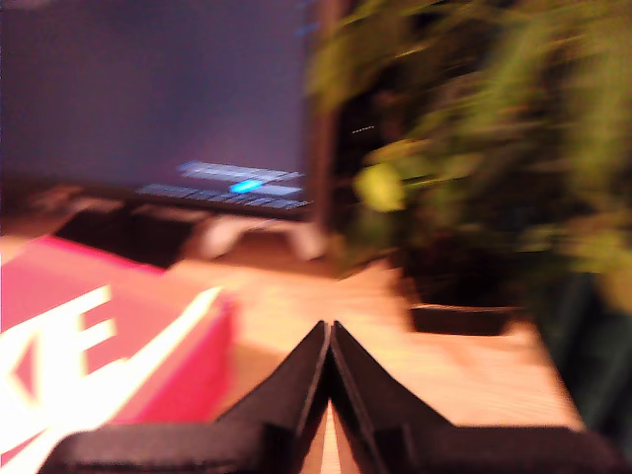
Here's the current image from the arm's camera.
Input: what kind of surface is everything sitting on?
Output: It looks like a light wooden desk or tabletop.
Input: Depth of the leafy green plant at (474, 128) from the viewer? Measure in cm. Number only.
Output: 38.0
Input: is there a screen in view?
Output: Yes, there's a dark screen at the upper left.
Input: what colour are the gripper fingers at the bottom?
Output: black
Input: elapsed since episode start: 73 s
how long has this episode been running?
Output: It's been running for 73 seconds.
